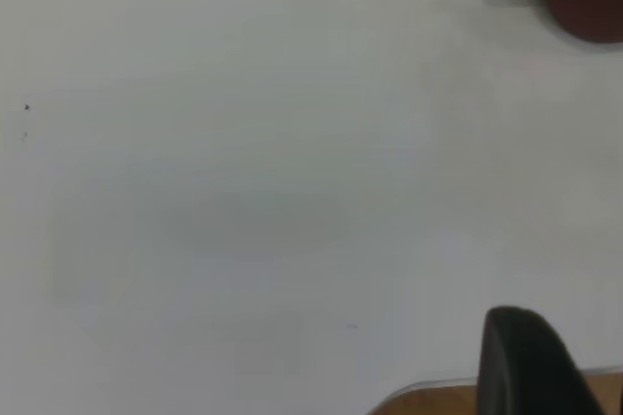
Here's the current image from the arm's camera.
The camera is 46 cm above the table.
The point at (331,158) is 0 cm above the table.
